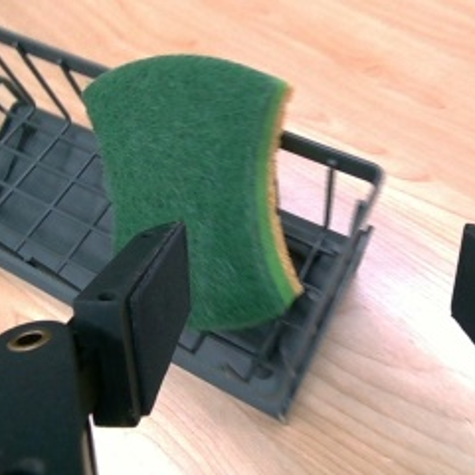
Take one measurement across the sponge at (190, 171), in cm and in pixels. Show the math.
Real size ≈ 9.9 cm
Endpoints: (183, 56), (200, 329)
Size in the image = √((200 − 183)² + (329 − 56)²) = 274 px
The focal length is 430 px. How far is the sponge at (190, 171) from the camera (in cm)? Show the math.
Depth = focal length × real size / size in the image = 430 × 9.9 / 274 = 15.5 cm
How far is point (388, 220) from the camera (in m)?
0.262
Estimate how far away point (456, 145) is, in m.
0.284
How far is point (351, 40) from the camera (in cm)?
32.9
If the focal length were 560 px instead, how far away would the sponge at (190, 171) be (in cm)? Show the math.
Depth = focal length × real size / size in the image = 560 × 9.9 / 274 = 20.2 cm
